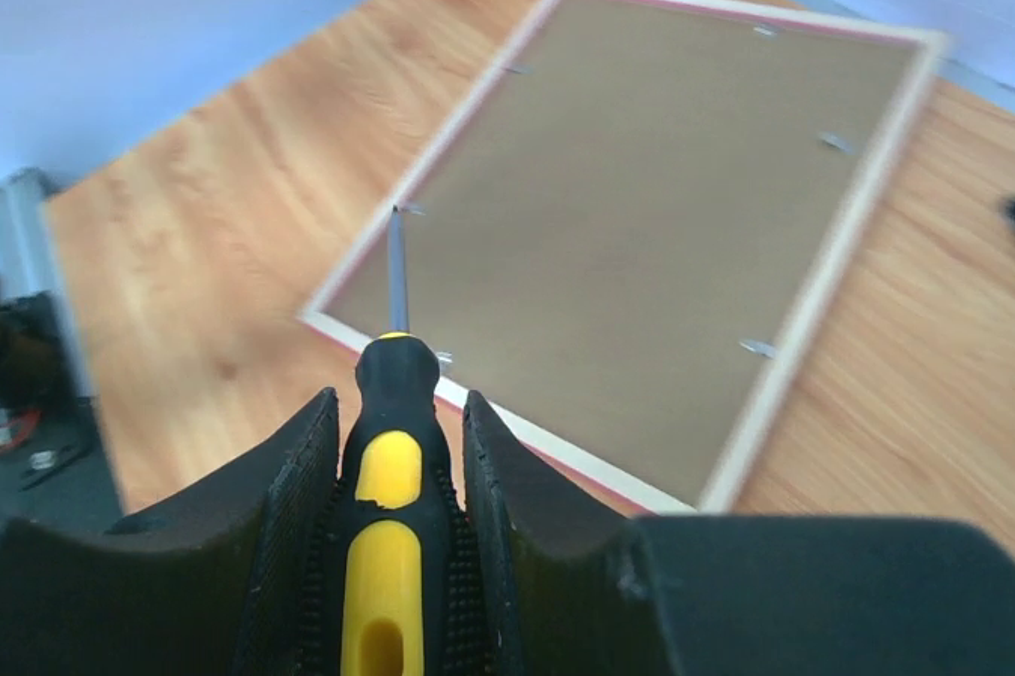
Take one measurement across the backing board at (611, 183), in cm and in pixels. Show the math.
Actual size ≈ 34.4 cm
Edges: (460, 110), (832, 290)
Size in pixels = sqrt((832 - 460)^2 + (290 - 110)^2) = 413 px
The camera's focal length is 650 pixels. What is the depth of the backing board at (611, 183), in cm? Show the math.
Distance from the camera = focal length * actual size / size in pixels = 650 * 34.4 / 413 = 54.1 cm
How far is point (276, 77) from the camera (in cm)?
71.2
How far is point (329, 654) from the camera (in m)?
0.093
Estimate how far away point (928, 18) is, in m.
0.506
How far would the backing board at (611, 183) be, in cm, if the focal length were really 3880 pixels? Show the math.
Distance from the camera = focal length * actual size / size in pixels = 3880 * 34.4 / 413 = 323.2 cm
